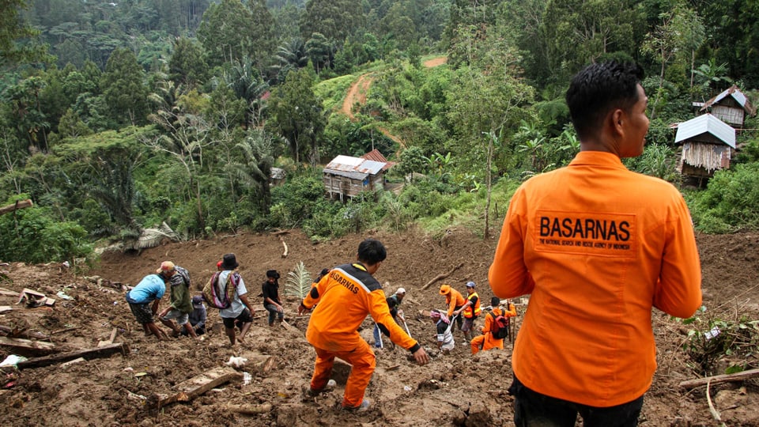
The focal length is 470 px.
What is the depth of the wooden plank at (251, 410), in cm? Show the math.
Edge pixels: (225, 409), (272, 408)
Real size ≈ 38.2 cm
Size in the image = √((272 − 225)² + (409 − 408)²) = 47 px
Depth = focal length × real size ÷ size in the image = 470 × 38.2 ÷ 47 = 382.0 cm
